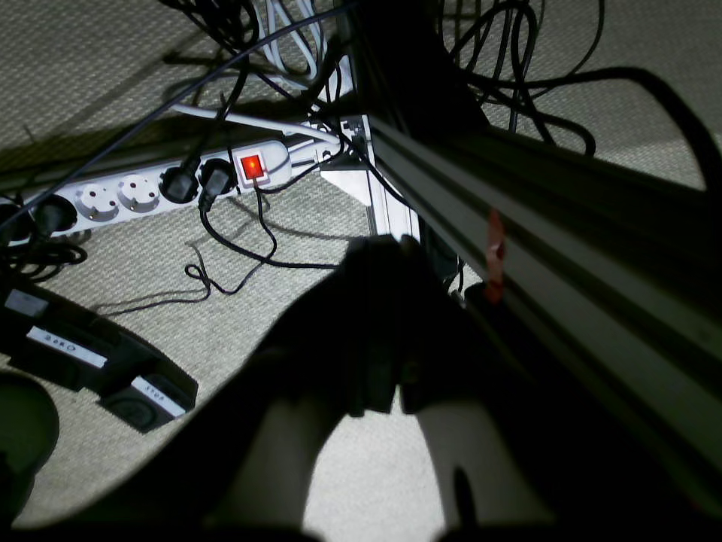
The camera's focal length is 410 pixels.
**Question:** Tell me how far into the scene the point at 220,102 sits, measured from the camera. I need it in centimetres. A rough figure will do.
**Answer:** 49 cm.

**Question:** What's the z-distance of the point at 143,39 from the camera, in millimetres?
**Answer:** 471 mm.

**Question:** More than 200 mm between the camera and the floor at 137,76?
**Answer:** Yes.

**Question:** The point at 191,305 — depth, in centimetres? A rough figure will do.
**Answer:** 67 cm.

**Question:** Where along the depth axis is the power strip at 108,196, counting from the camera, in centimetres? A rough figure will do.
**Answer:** 49 cm.

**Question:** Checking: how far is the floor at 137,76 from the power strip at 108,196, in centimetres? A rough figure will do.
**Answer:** 14 cm.

